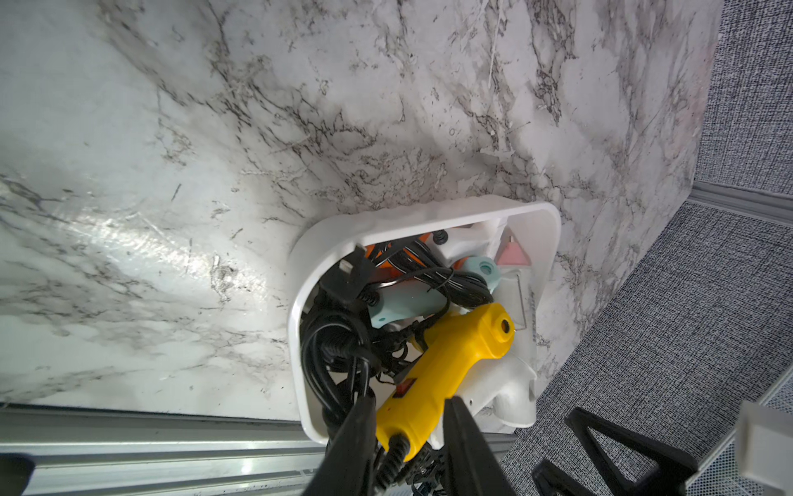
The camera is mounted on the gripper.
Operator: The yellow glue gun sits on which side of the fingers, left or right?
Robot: Right
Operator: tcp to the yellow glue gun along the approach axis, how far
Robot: 0.072 metres
